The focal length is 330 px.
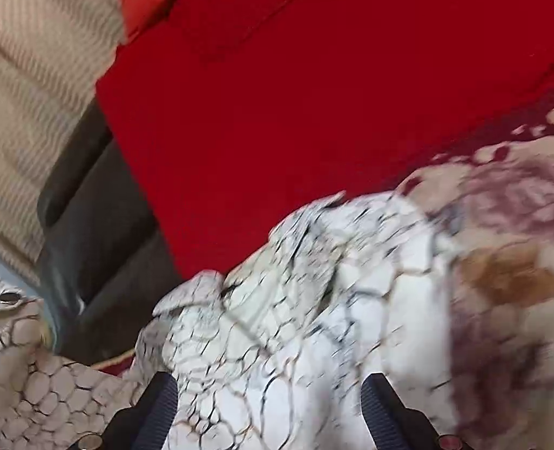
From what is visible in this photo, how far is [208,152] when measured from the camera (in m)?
0.49

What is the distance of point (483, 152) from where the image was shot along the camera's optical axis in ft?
0.92

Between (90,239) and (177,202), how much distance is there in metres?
0.33

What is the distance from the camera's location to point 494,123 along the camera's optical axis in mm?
312

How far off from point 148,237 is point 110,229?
116 mm

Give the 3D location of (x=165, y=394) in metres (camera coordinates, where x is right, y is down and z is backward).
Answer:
(-0.037, 0.055, -0.095)

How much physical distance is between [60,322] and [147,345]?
725 millimetres

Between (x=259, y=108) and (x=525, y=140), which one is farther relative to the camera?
(x=259, y=108)

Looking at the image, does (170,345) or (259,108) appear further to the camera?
(259,108)

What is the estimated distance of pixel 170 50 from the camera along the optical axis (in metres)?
0.52

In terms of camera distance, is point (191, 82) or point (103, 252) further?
point (103, 252)

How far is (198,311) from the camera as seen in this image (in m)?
0.37

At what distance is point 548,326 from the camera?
0.380 feet

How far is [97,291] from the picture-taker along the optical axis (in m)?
0.73

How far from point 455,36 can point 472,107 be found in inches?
3.98

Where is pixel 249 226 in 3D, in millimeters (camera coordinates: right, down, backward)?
(-39, 2, -469)

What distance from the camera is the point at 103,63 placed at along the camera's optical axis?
0.71 metres
